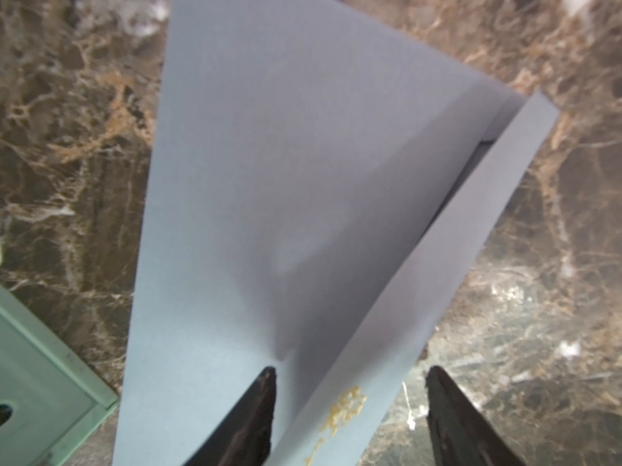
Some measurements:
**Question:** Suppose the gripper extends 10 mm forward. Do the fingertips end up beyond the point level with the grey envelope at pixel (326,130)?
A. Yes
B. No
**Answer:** B

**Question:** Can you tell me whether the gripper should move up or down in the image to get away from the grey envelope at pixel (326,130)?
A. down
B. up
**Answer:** A

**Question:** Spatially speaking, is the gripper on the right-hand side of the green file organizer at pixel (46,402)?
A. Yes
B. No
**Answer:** A

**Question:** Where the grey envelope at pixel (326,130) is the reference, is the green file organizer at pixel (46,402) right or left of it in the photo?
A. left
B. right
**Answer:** A

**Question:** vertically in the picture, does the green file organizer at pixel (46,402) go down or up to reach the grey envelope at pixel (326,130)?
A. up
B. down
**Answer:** A

